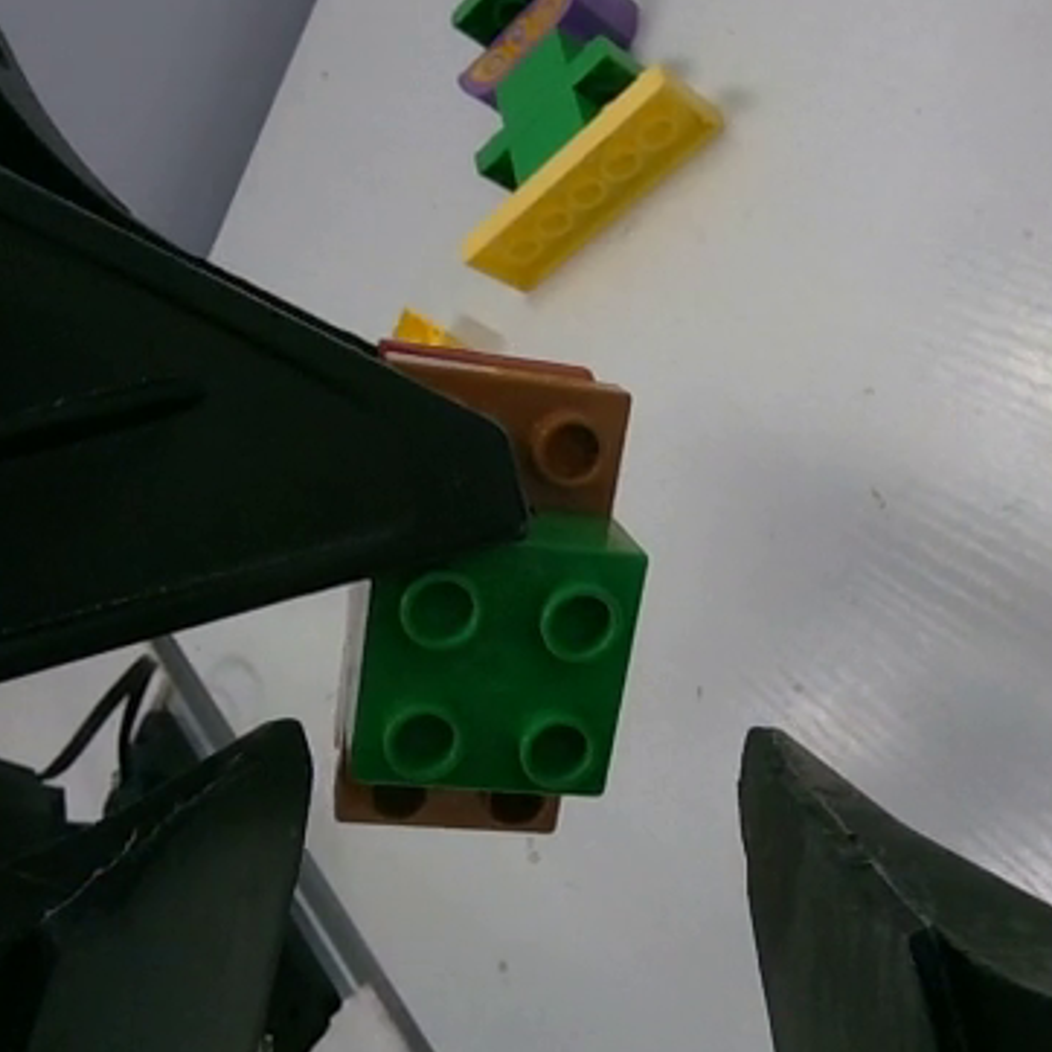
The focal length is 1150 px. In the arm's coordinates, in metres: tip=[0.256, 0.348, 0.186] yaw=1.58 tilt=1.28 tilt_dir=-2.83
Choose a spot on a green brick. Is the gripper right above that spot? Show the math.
Green brick: at (495, 652)
Where the gripper would land: (520, 752)
Offset right in the picture: about 0.012 m (measured in the arm's xy plane; from this camera angle, the point appears left of the landing spot)
Offset up in the picture: about 0.009 m
Picture right, in the arm's axes = (cos(yaw), sin(yaw)) = (cos(1.58), sin(1.58)) = (-0.009, 1.000)
Picture up, in the arm's axes = (-sin(yaw), cos(yaw)) = (-1.000, -0.009)
Move = offset right * picture right + offset up * picture up = 0.012 * (-0.009, 1.000) + 0.009 * (-1.000, -0.009) = (-0.009, 0.012) m
New position = tip + move = (0.256, 0.348) + (-0.009, 0.012) = (0.247, 0.360) m
Length of the move = sqrt((-0.009)^2 + 0.012^2) = 0.015 m
Lined up (within 0.02 m)? 0.015 < 0.02, so yes
